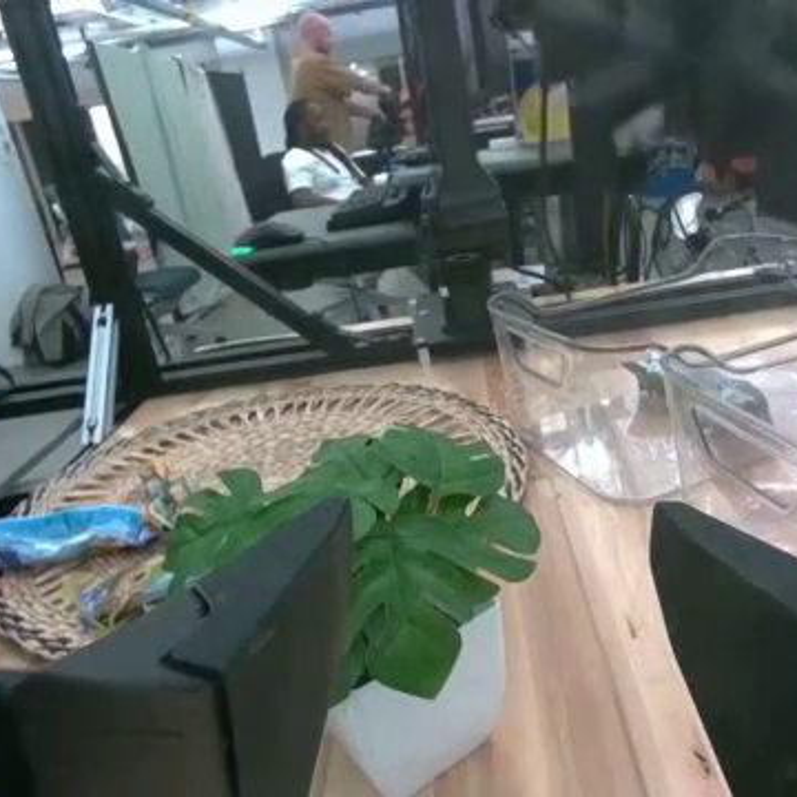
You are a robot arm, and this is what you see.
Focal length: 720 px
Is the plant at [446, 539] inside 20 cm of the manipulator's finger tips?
Yes.
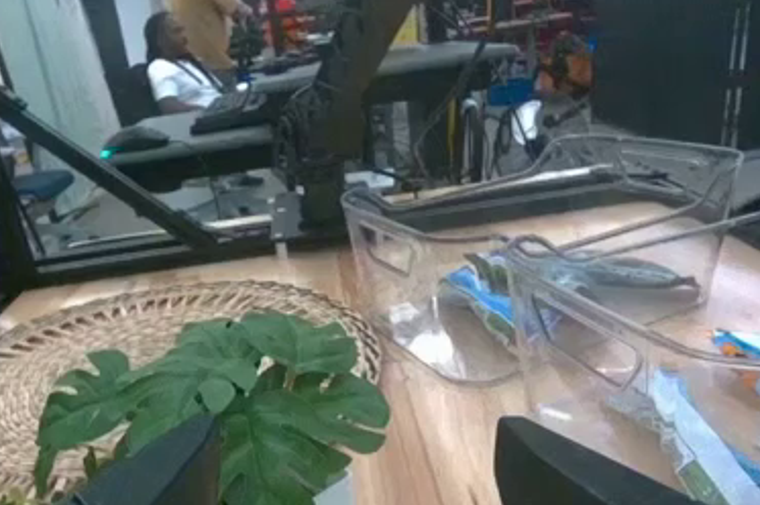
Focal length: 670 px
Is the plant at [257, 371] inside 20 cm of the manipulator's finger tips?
Yes.
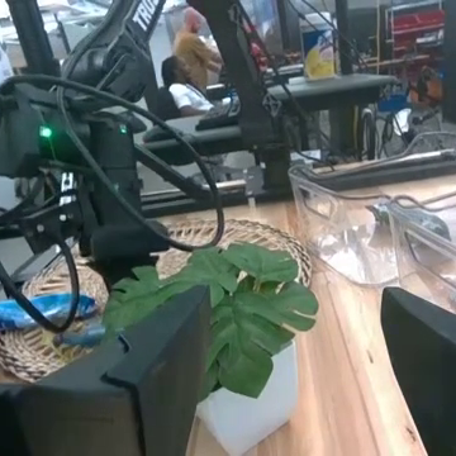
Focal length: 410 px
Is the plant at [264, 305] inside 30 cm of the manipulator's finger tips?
Yes.
